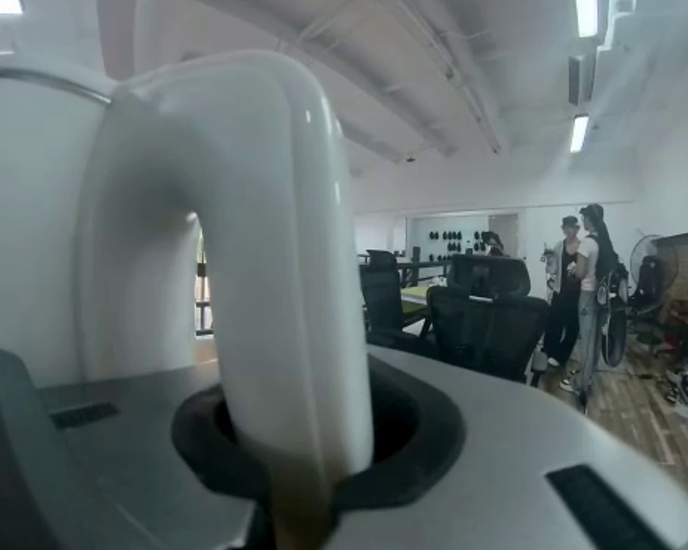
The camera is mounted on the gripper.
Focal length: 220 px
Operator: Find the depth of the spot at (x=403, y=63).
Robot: 2.11m
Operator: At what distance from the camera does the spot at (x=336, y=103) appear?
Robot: 3.20m
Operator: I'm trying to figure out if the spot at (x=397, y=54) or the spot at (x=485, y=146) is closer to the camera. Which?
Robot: the spot at (x=397, y=54)
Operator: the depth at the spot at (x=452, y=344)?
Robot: 1.06m
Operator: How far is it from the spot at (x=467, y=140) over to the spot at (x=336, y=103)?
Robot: 3.04m
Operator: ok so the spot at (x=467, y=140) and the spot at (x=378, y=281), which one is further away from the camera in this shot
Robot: the spot at (x=467, y=140)
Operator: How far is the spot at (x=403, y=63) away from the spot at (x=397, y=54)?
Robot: 0.19m
